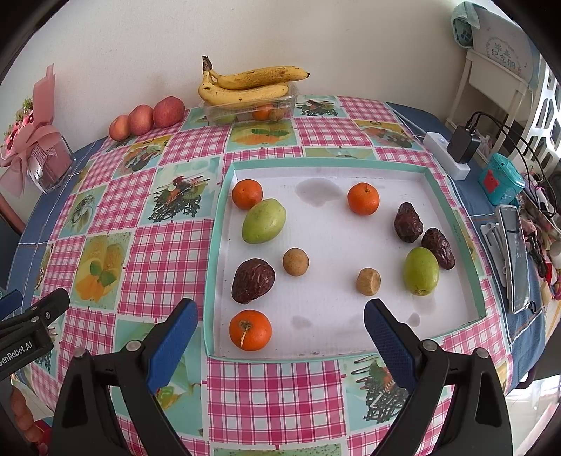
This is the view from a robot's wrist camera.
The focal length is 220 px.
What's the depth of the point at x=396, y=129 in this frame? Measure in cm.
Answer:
About 36.3 cm.
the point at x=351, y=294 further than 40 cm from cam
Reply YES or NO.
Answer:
NO.
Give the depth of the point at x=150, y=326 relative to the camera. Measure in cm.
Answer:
About 18.8 cm.
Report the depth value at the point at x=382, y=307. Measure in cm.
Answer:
About 9.2 cm.
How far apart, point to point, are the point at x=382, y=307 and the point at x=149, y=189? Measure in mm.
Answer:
About 345 mm.
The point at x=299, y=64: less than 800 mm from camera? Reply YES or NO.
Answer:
YES.
